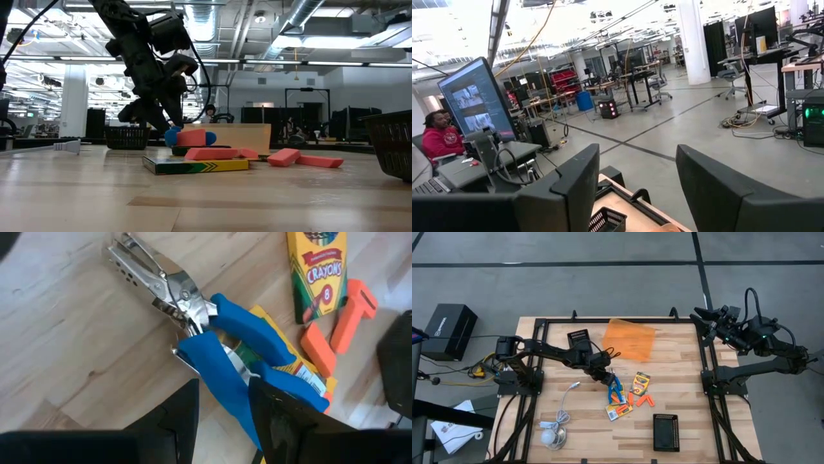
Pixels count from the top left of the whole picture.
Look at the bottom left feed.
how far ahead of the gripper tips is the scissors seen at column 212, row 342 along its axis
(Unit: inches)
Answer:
0.4 inches
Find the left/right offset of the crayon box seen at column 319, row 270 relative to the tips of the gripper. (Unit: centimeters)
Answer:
Right 8.7 centimeters
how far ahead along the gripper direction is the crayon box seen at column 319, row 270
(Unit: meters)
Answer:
0.096 meters
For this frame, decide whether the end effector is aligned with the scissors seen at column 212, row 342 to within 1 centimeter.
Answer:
No
